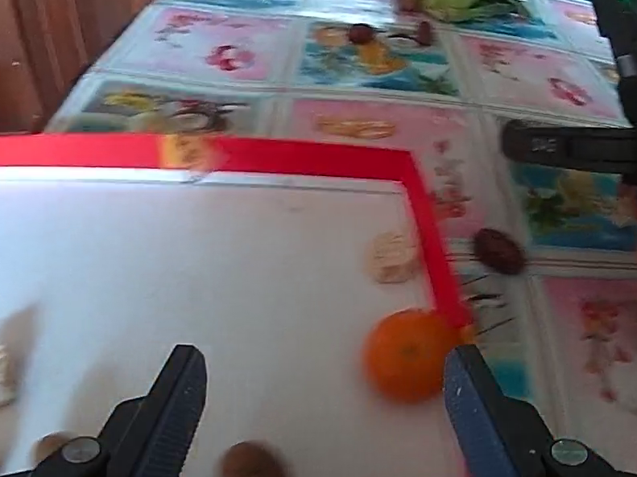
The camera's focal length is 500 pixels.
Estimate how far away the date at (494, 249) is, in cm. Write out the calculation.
True size ≈ 3.1 cm
Edges: (475, 233), (522, 273)
Apparent size = sqrt((522 - 475)^2 + (273 - 233)^2) = 62 px
Depth = focal length * true size / apparent size = 500 * 3.1 / 62 = 25.0 cm
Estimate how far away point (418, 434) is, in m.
0.176
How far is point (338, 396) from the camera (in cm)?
18.6
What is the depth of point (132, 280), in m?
0.214
